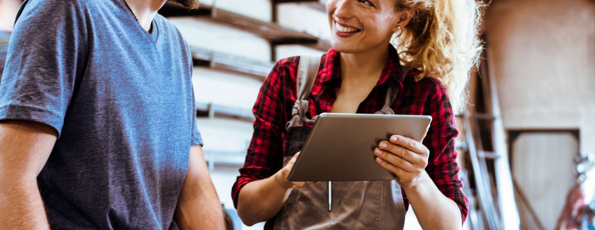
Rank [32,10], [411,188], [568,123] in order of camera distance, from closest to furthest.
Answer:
[32,10], [411,188], [568,123]

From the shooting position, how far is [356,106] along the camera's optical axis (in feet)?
6.26

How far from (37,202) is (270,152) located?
2.25ft

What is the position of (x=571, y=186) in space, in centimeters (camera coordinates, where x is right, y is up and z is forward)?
(295, -77, 900)

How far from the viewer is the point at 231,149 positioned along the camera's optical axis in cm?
572

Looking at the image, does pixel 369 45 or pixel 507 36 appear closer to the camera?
pixel 369 45

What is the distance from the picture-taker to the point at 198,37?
536cm

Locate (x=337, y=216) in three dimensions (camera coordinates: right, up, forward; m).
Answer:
(0.09, -0.21, 1.80)

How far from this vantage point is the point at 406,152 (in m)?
1.67

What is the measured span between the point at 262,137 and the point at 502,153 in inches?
307

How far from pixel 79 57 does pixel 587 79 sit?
853cm

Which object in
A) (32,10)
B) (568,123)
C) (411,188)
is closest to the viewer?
(32,10)

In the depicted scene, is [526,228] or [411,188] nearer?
[411,188]

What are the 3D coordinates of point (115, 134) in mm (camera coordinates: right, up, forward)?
(-295, -31, 1414)

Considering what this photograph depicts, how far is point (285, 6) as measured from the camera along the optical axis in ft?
20.6

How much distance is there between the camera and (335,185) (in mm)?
1829

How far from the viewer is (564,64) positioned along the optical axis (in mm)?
9269

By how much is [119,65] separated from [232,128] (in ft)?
14.1

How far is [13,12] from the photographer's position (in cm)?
223

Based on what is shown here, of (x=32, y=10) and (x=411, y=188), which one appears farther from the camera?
(x=411, y=188)

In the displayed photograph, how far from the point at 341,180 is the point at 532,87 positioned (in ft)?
26.8

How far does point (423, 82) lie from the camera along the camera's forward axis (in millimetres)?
1927

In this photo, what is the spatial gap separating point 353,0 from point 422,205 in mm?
478
